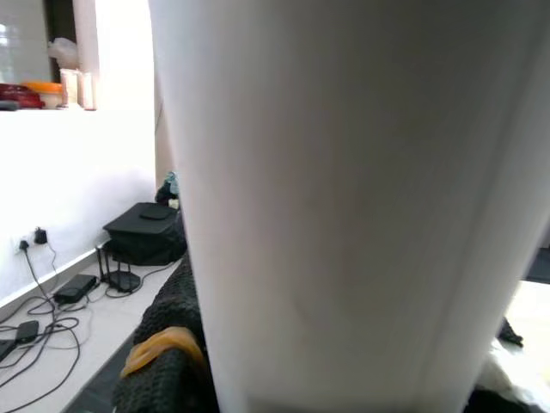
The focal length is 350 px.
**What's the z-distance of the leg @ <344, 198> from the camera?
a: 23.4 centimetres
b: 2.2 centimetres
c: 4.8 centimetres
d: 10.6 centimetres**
c

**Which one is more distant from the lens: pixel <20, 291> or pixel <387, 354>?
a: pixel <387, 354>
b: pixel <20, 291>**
b

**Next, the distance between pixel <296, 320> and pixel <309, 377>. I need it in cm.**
1.4 centimetres

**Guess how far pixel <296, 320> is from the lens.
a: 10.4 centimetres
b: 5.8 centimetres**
b

